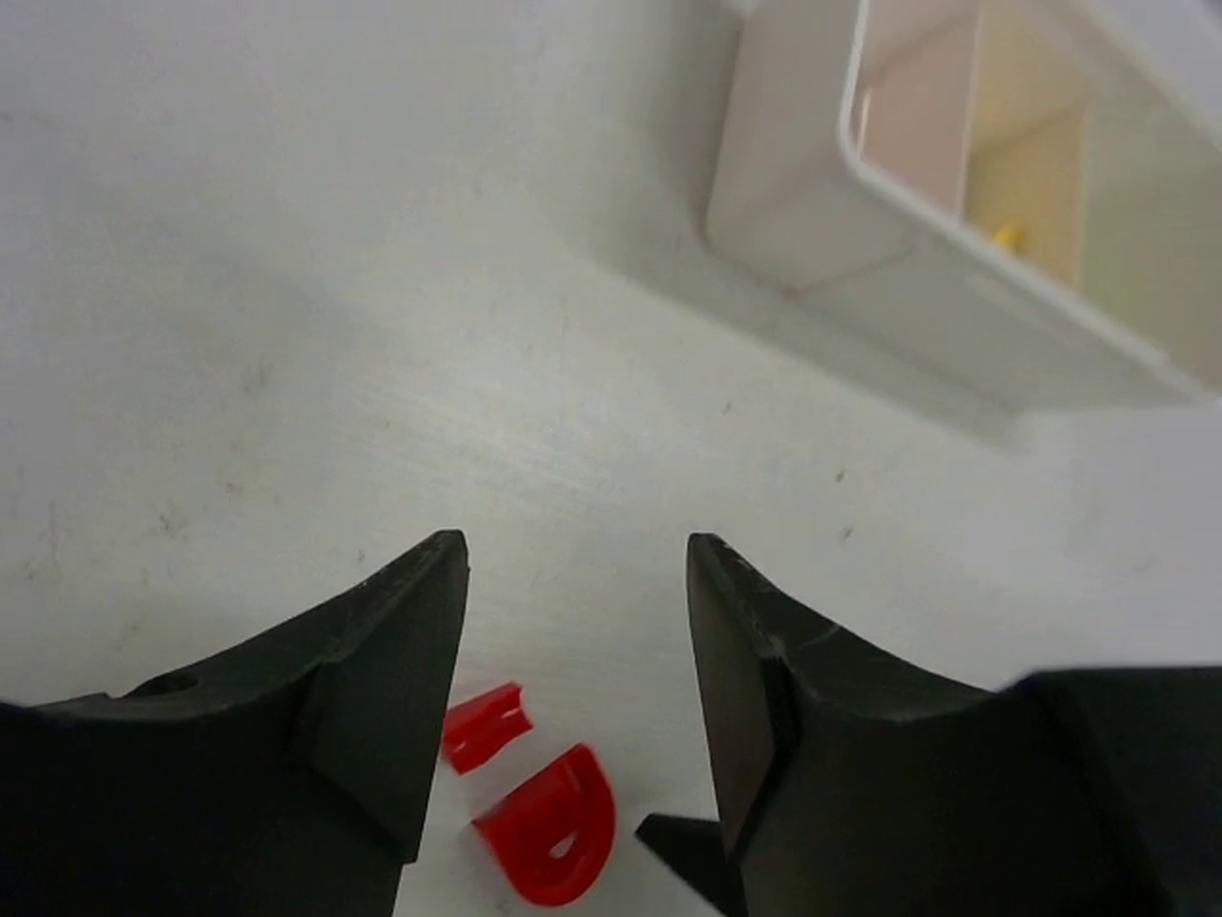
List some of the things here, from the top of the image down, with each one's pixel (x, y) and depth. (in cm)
white plastic bin: [1001, 195]; 38.8 cm
yellow object: [1011, 237]; 36.8 cm
red plastic object: [476, 730]; 24.5 cm
red plastic object: [552, 835]; 25.2 cm

